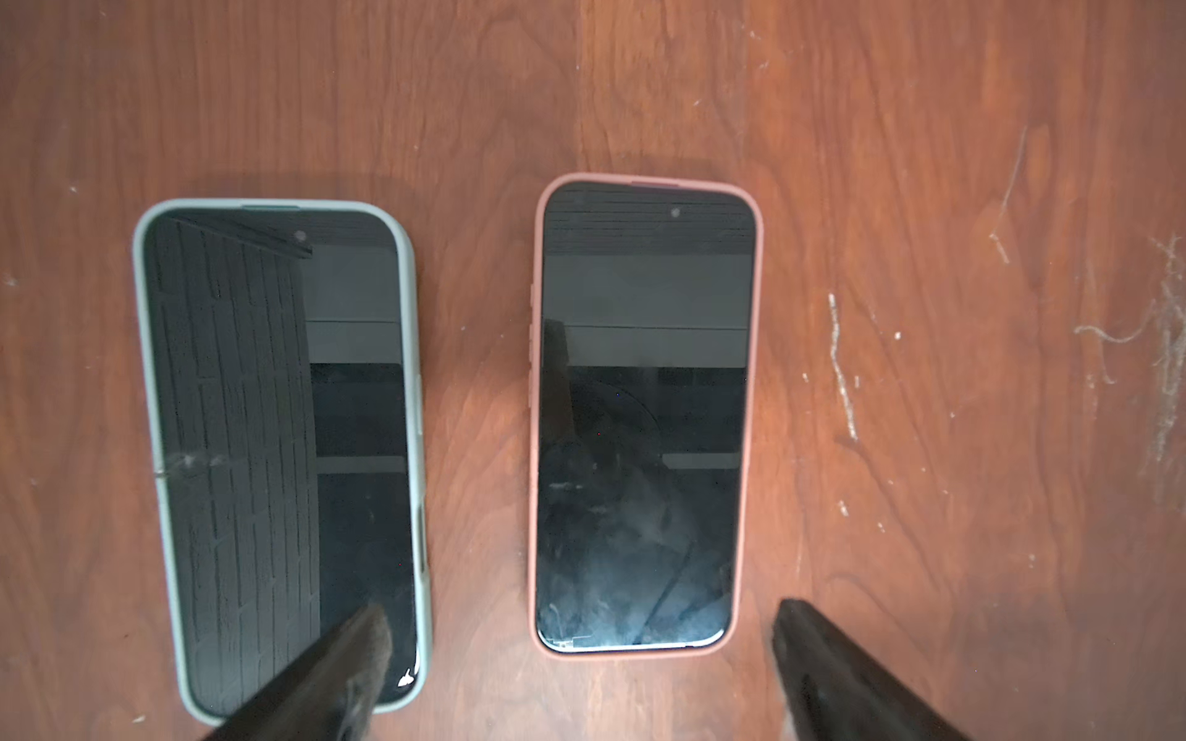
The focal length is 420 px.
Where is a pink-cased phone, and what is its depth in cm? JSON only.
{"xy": [706, 186], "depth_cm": 13.6}
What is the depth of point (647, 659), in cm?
15.9
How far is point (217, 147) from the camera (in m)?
0.130
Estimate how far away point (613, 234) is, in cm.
13.9
